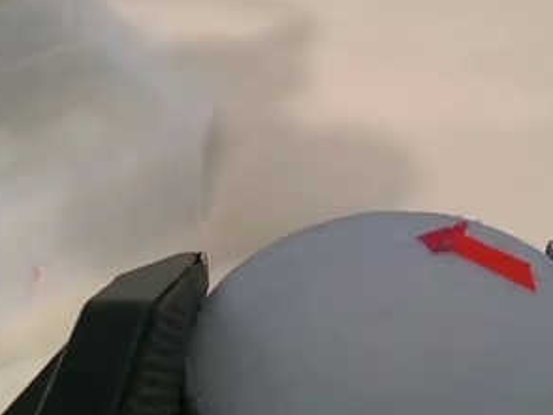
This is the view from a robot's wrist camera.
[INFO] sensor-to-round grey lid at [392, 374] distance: 7.7 centimetres.
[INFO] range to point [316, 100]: 33.1 centimetres.
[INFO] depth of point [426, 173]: 29.2 centimetres.
